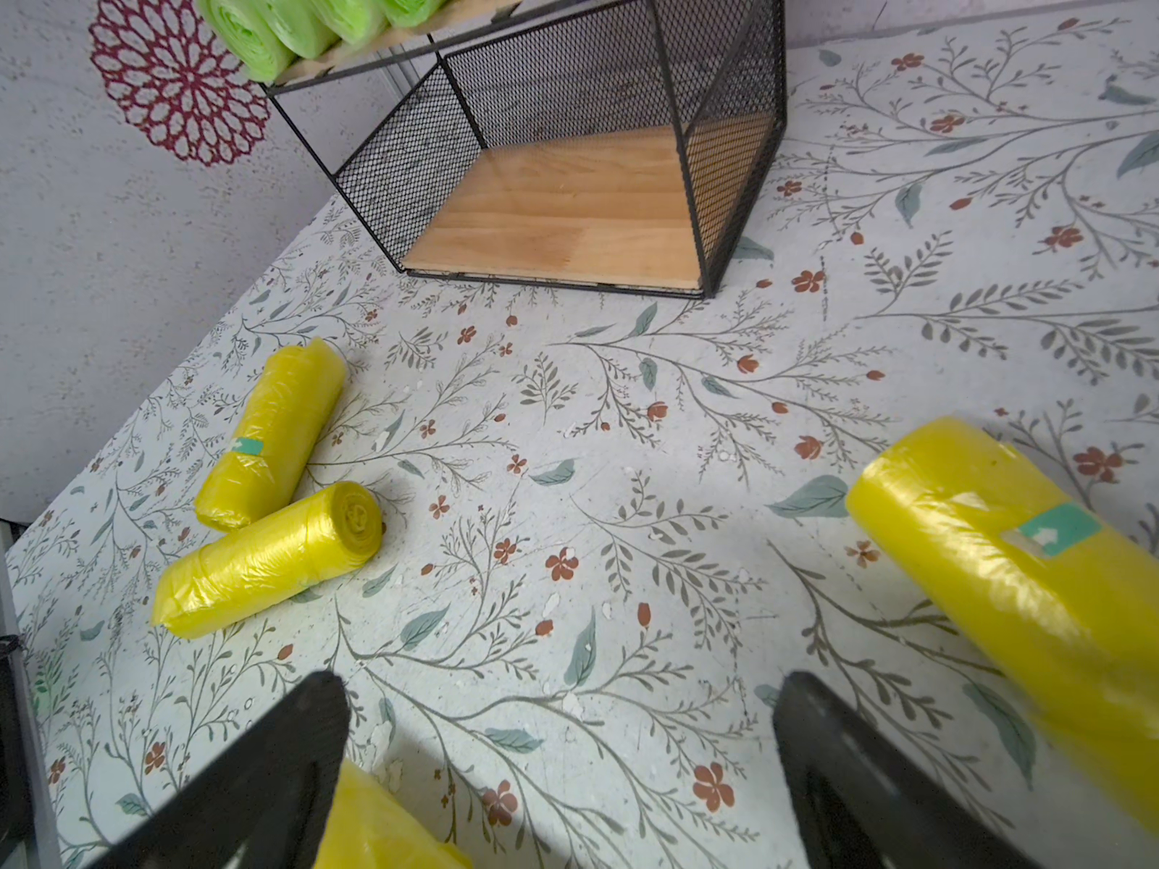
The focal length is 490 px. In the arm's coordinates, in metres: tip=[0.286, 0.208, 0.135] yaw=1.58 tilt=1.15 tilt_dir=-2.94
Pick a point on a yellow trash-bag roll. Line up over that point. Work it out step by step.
Yellow trash-bag roll: pixel (248, 487)
Where the gripper would land: (690, 761)
Error right in the picture ≈ -0.259 m
Error up in the picture ≈ 0.145 m
Picture right, in the arm's axes = (cos(yaw), sin(yaw)) = (cos(1.58), sin(1.58)) = (-0.009, 1.000)
Picture up, in the arm's axes = (-sin(yaw), cos(yaw)) = (-1.000, -0.009)
Move = error right * picture right + error up * picture up = -0.259 * (-0.009, 1.000) + 0.145 * (-1.000, -0.009) = (-0.143, -0.260) m
Goal = tip + move = (0.286, 0.208) + (-0.143, -0.260) = (0.143, -0.052) m
Distance to move = sqrt((-0.143)^2 + (-0.260)^2) = 0.297 m
Lined up before moving (within 0.02 m)? 0.297 >= 0.02, so no
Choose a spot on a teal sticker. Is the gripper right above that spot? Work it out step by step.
Teal sticker: pixel (1065, 526)
Where the gripper would land: (690, 761)
Error right in the picture ≈ 0.125 m
Error up in the picture ≈ 0.048 m
Picture right, in the arm's axes = (cos(yaw), sin(yaw)) = (cos(1.58), sin(1.58)) = (-0.009, 1.000)
Picture up, in the arm's axes = (-sin(yaw), cos(yaw)) = (-1.000, -0.009)
Move = error right * picture right + error up * picture up = 0.125 * (-0.009, 1.000) + 0.048 * (-1.000, -0.009) = (-0.049, 0.125) m
Goal = tip + move = (0.286, 0.208) + (-0.049, 0.125) = (0.237, 0.333) m
Distance to move = sqrt((-0.049)^2 + 0.125^2) = 0.134 m
Lined up (within 0.02 m)? 0.134 >= 0.02, so no
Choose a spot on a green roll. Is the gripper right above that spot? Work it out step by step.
Green roll: pixel (272, 59)
Where the gripper would land: (690, 761)
Error right in the picture ≈ -0.172 m
Error up in the picture ≈ 0.339 m
Picture right, in the arm's axes = (cos(yaw), sin(yaw)) = (cos(1.58), sin(1.58)) = (-0.009, 1.000)
Picture up, in the arm's axes = (-sin(yaw), cos(yaw)) = (-1.000, -0.009)
Move = error right * picture right + error up * picture up = -0.172 * (-0.009, 1.000) + 0.339 * (-1.000, -0.009) = (-0.337, -0.175) m
Goal = tip + move = (0.286, 0.208) + (-0.337, -0.175) = (-0.051, 0.033) m
Distance to move = sqrt((-0.337)^2 + (-0.175)^2) = 0.380 m
Lined up (within 0.02 m)? 0.380 >= 0.02, so no
